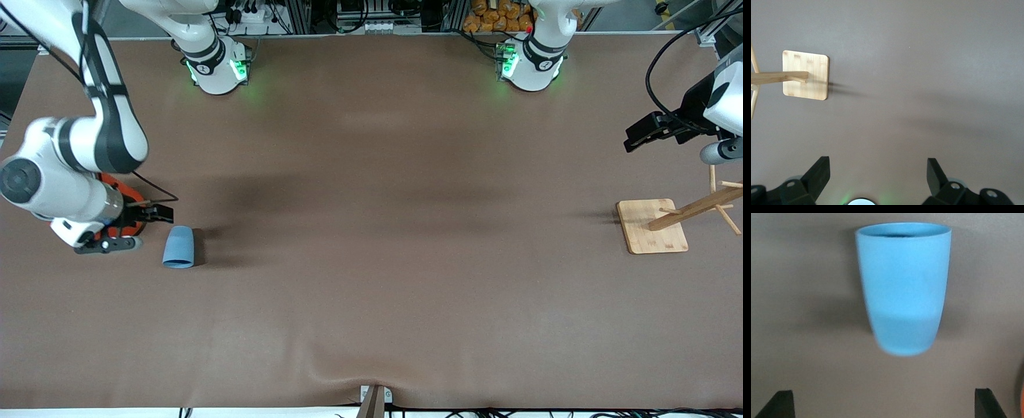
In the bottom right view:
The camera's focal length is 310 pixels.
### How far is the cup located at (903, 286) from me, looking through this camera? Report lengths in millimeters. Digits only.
246

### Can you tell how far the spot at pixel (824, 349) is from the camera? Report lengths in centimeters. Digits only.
32.7

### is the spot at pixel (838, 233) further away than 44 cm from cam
No.

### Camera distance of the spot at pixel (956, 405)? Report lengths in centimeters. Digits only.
34.0

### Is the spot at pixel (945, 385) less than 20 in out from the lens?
Yes.

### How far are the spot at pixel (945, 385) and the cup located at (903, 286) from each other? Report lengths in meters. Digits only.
0.138

